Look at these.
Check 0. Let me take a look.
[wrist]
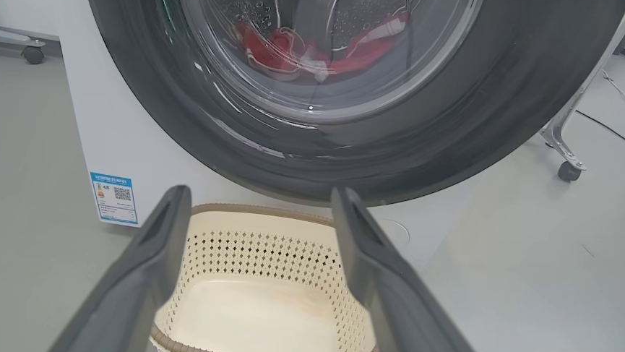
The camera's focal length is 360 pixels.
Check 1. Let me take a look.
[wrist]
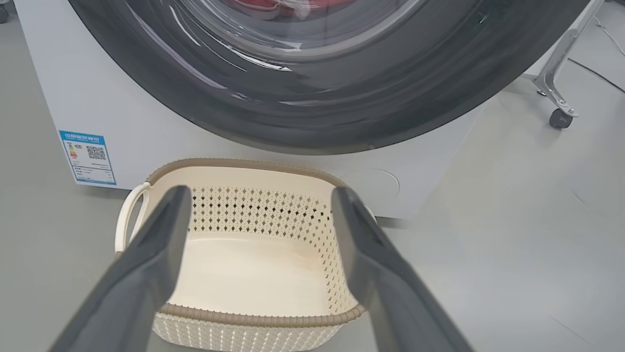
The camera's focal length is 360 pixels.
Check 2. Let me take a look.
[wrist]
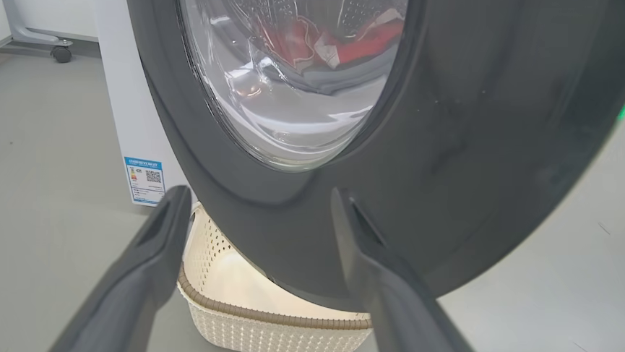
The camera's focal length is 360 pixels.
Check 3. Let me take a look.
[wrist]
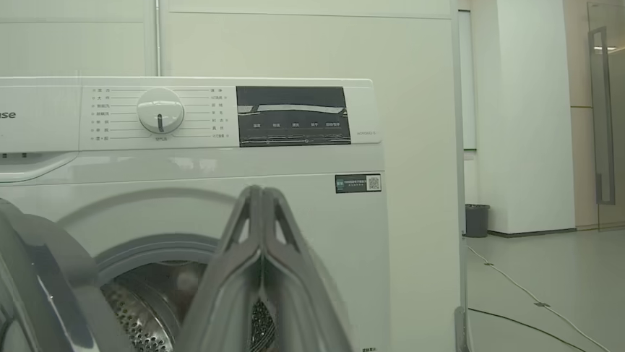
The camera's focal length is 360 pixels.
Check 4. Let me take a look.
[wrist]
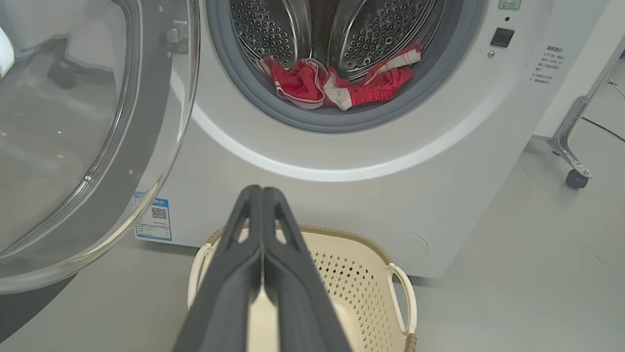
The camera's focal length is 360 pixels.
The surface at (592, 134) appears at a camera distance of 132cm.
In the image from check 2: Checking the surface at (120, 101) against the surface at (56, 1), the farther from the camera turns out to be the surface at (56, 1).
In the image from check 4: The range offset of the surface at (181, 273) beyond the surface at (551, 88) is 15cm.
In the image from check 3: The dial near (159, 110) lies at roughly 37cm from the camera.
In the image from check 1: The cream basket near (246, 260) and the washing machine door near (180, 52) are 29cm apart.
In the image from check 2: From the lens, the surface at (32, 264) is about 48cm away.
